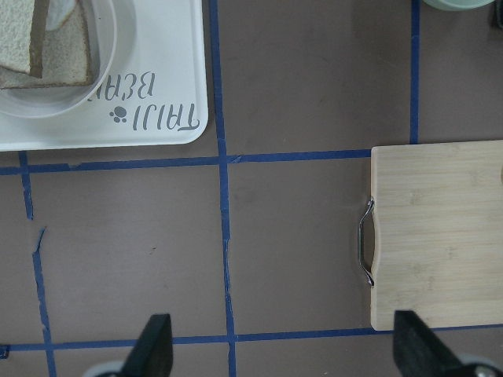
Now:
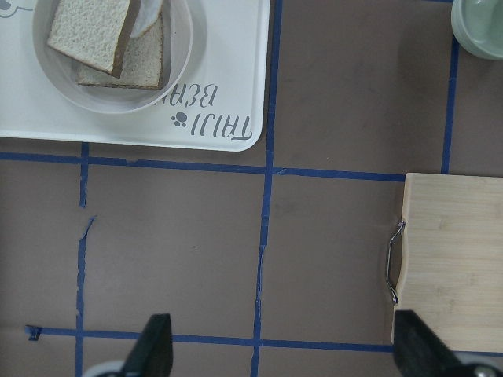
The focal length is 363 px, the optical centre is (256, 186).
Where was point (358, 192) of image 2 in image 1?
[322, 173]
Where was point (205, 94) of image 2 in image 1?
[143, 84]
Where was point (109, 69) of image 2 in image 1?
[27, 69]
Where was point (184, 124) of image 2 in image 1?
[124, 119]
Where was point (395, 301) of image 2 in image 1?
[371, 284]
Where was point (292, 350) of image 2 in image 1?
[269, 342]
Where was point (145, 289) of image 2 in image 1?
[108, 297]
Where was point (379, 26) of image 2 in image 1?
out of view
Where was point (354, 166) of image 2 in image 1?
[314, 146]
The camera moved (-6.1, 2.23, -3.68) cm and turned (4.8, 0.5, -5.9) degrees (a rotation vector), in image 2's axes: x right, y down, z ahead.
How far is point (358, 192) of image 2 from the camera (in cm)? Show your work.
In image 1: (322, 173)
Lens distortion: small
Without the rotation = (322, 173) rotated by (-4.8, -0.5, 5.9) degrees = (318, 210)
Parallax in x = 318 − 358 = -40 px
Pixels from centre = 318 − 256 = 62 px
Depth = (focal length × move right − pixels from centre × move ahead) / parallax = (363 × (-6.1) − 62 × (-3.68)) / (-40) = (-2214.3 − (-228.16)) / (-40) = -1986.14 / (-40) = 49.7 cm
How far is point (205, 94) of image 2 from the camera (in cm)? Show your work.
In image 1: (143, 84)
Lens distortion: small
Without the rotation = (143, 84) rotated by (-4.8, -0.5, 5.9) degrees = (151, 105)
Parallax in x = 151 − 205 = -54 px
Pixels from centre = 151 − 256 = -105 px
Depth = (focal length × move right − pixels from centre × move ahead) / parallax = (363 × (-6.1) − (-105) × (-3.68)) / (-54) = (-2214.3 − 386.4) / (-54) = -2600.7 / (-54) = 48.2 cm
